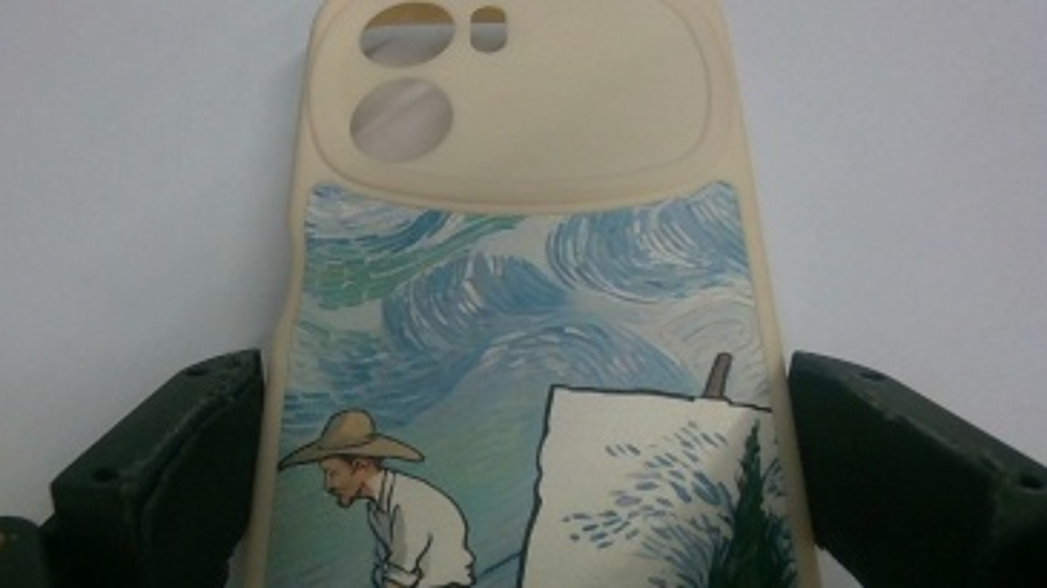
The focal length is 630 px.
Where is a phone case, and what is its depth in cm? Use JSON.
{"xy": [532, 523], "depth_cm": 7.9}
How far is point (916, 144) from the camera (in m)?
0.12
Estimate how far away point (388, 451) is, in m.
0.08
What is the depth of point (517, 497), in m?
0.08
